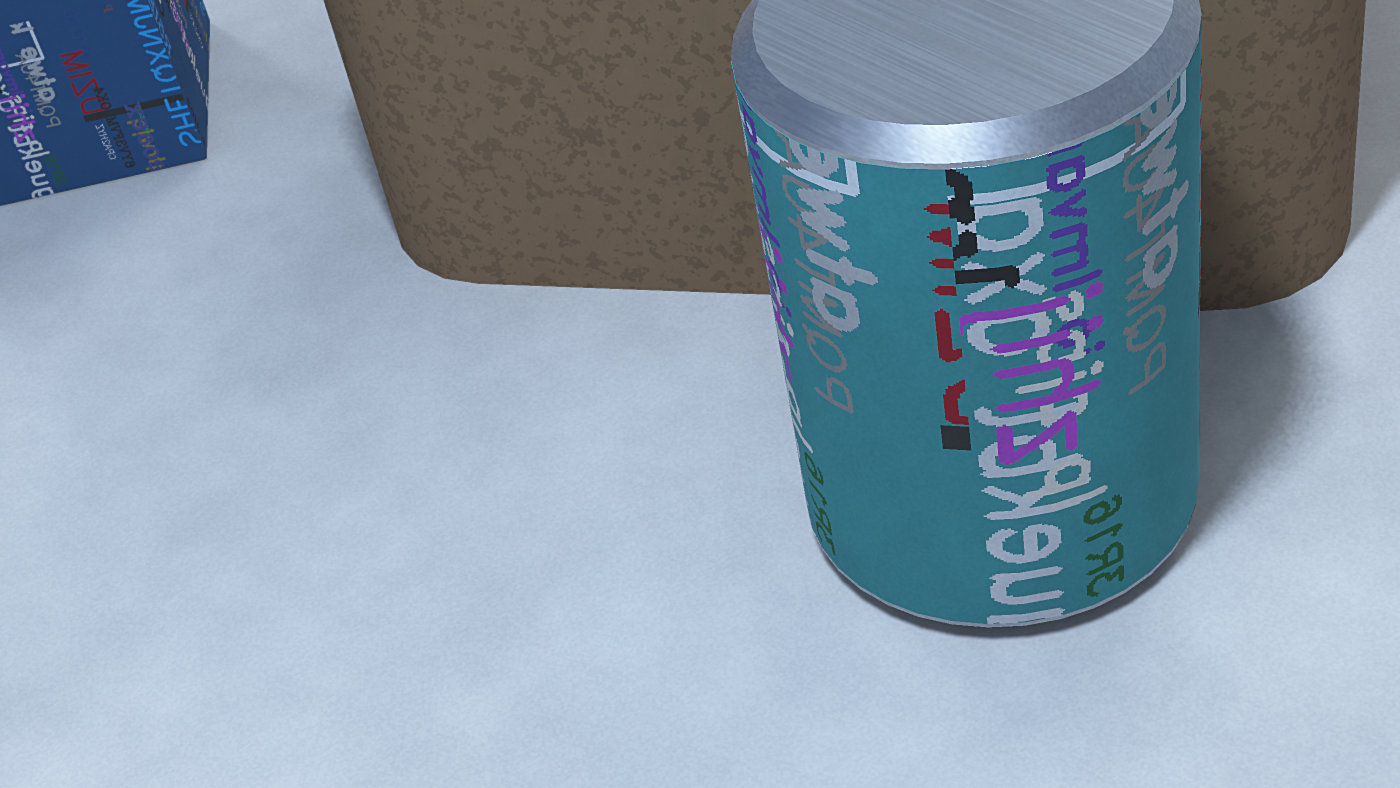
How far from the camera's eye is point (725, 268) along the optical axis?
453mm

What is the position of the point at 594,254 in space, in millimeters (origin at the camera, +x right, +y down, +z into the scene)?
(-23, -31, 459)

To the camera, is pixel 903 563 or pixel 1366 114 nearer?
pixel 903 563

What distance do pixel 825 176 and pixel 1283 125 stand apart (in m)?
0.128

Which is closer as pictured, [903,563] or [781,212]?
[781,212]

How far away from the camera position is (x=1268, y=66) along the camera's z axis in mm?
390

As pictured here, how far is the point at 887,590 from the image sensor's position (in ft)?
1.228

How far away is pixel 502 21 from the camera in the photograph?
422 millimetres

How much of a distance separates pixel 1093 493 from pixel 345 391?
0.178 meters

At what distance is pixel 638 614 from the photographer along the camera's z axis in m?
0.391

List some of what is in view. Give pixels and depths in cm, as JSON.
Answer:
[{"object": "can", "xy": [984, 288], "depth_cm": 31.8}]

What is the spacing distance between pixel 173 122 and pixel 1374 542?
30.8 cm

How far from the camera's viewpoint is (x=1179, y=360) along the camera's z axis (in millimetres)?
349

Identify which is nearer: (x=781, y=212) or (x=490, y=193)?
(x=781, y=212)

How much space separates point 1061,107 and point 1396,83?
20.7cm

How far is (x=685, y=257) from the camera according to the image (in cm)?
45.4

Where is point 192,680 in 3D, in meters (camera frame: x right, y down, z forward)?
(-0.097, 0.055, 0.396)

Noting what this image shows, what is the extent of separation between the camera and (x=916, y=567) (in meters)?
0.365
